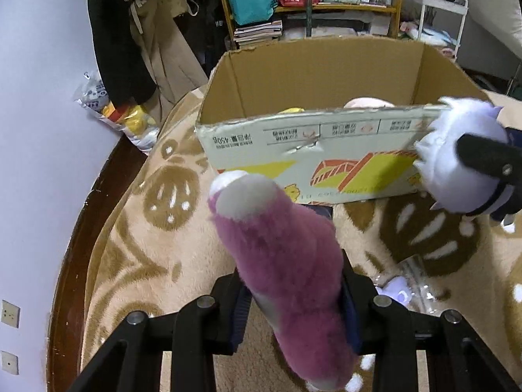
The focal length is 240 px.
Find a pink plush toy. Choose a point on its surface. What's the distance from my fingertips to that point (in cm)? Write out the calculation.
Where the fingertips would meet: pixel (293, 256), depth ~ 13.1 cm
Pink plush toy: pixel (281, 264), depth ~ 7.5 cm
Forward = object depth - fingertip depth = 7.5 - 13.1 = -5.6 cm
Right of the fingertips ~ -0.3 cm
Down from the fingertips ~ -1.2 cm
Distance = sqrt(forward**2 + right**2 + down**2) = sqrt((-5.6)**2 + (-0.3)**2 + (-1.2)**2) = 5.7 cm
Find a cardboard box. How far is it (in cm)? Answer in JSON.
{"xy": [297, 142], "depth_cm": 15.6}
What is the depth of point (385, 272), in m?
0.192
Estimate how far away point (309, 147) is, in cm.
16.1
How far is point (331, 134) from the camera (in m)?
0.152
